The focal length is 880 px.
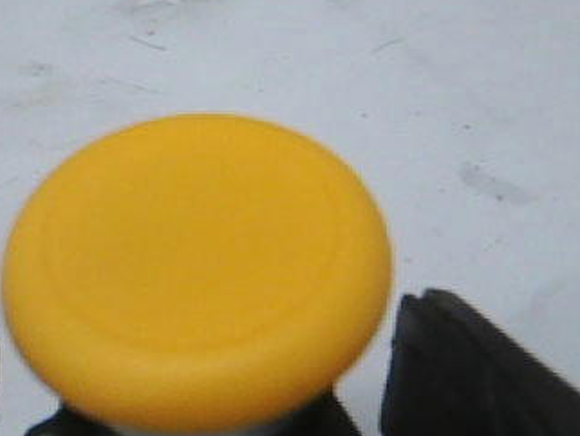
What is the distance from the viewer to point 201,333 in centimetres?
7.6

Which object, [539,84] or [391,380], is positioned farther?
[539,84]

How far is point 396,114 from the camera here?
0.21 m

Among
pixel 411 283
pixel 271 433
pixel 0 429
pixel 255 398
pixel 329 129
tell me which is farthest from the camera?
pixel 329 129

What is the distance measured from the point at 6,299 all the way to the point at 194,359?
0.02m

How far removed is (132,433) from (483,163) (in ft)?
0.42

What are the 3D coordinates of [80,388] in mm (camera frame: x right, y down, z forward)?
(-18, 14, 75)

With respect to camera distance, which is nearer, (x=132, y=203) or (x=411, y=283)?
(x=132, y=203)

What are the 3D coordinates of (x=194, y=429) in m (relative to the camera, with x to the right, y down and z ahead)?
(-0.008, 0.018, 0.077)

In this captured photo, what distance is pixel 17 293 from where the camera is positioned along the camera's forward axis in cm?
8.0

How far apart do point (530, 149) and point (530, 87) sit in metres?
0.02

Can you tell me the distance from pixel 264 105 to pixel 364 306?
0.452ft

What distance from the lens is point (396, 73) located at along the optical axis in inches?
8.79

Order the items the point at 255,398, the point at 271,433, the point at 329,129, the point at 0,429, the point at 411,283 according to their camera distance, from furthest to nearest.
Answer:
the point at 329,129, the point at 411,283, the point at 0,429, the point at 271,433, the point at 255,398

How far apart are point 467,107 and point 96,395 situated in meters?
0.16

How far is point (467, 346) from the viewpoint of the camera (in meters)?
0.10

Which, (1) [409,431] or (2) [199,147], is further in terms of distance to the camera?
(1) [409,431]

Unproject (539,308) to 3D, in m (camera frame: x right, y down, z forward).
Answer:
(0.046, 0.017, 0.174)

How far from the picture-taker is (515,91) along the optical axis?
0.22 metres

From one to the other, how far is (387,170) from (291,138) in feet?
0.35

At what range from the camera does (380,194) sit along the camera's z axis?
0.19m

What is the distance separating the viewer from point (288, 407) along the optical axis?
0.08 metres

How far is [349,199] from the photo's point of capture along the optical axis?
0.09 meters
